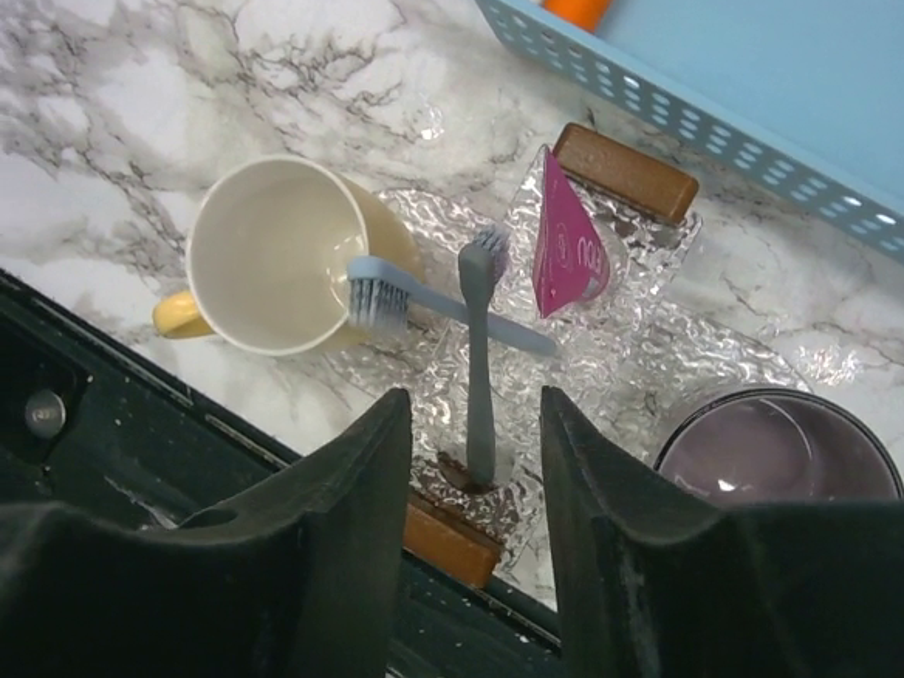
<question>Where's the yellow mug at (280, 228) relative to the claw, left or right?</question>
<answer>left</answer>
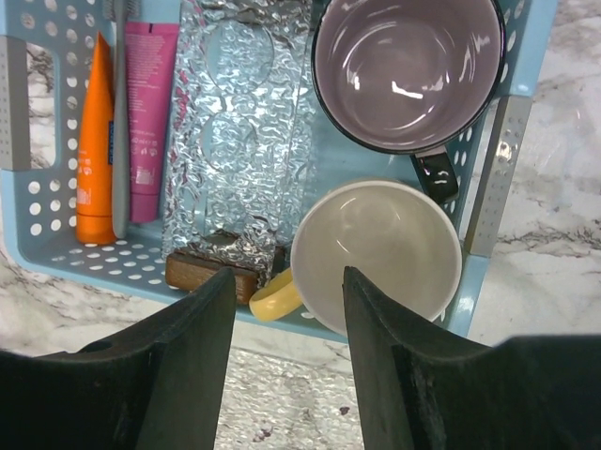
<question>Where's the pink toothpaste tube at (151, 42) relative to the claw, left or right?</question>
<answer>left</answer>
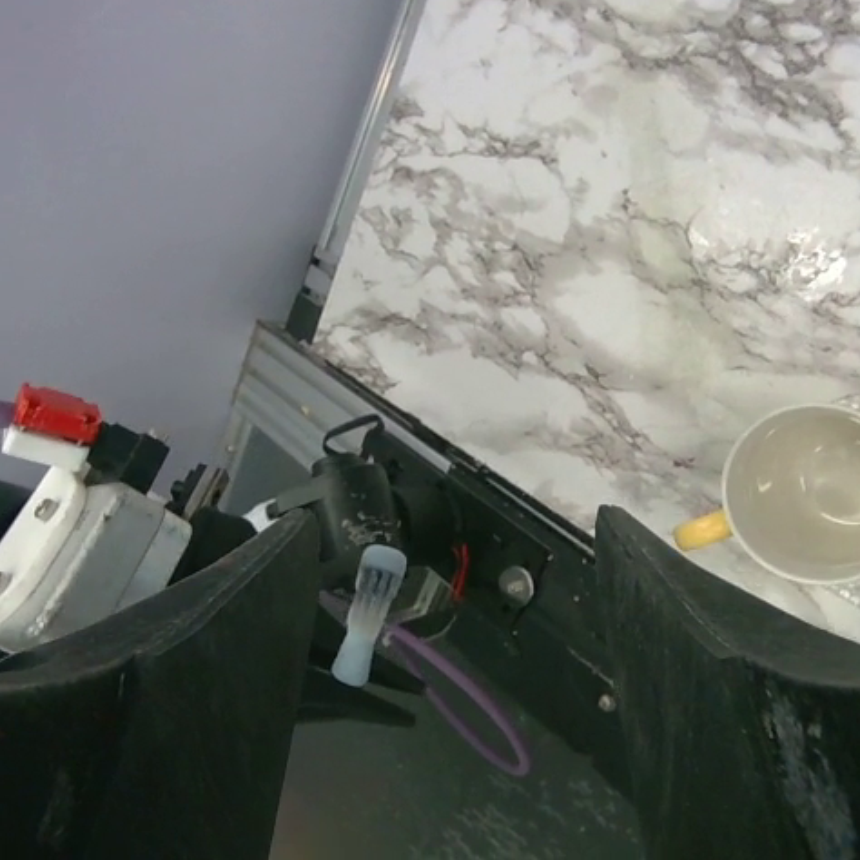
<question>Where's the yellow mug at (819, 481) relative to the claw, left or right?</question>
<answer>right</answer>
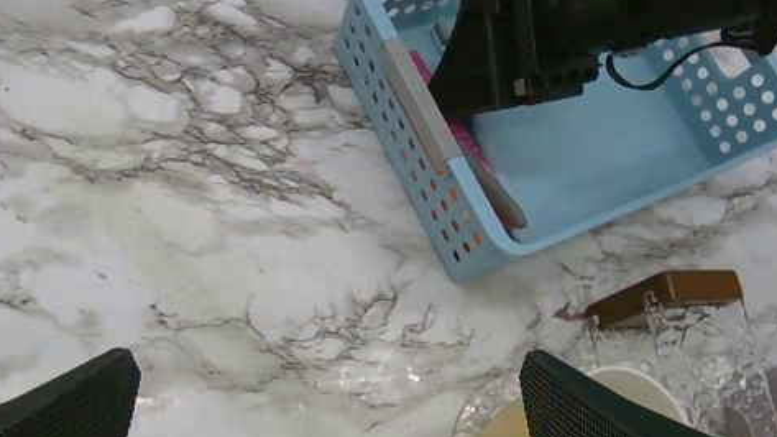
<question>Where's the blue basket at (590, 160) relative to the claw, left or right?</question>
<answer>right</answer>
